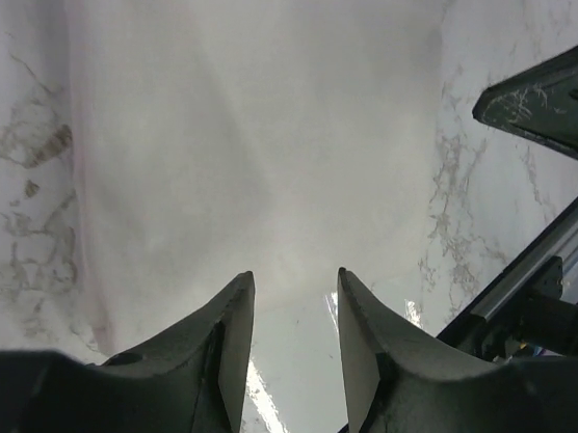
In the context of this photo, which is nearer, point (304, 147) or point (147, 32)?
point (147, 32)

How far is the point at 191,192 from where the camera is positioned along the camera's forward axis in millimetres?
236

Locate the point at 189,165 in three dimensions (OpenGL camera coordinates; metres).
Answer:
(-0.056, 0.029, -0.233)

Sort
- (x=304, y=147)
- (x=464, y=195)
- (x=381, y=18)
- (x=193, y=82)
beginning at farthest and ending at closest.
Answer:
(x=464, y=195), (x=381, y=18), (x=304, y=147), (x=193, y=82)

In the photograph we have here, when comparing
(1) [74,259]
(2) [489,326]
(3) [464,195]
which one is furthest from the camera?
(2) [489,326]

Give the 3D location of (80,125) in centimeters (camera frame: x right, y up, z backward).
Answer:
(-10.1, 4.4, -19.9)

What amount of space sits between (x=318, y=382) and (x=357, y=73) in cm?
23.9

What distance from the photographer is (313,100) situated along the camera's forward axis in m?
0.274

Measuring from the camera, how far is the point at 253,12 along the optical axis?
0.240 meters

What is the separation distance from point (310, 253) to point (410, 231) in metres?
0.109

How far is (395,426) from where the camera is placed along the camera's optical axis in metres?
0.061

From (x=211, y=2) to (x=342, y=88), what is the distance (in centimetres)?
10.4

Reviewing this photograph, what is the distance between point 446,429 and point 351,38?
0.282 meters

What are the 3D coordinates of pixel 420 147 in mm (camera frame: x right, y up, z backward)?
(111, 58, -342)

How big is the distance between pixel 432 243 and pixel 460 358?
0.324 metres

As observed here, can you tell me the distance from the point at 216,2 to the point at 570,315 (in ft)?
1.586

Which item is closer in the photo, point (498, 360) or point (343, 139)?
point (343, 139)

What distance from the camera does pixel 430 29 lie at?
32.9cm

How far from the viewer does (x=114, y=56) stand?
7.99 inches

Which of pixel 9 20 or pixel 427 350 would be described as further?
pixel 9 20

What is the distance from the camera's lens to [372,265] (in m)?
0.335

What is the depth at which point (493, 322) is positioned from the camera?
1.513ft

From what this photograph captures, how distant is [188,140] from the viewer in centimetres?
23.1
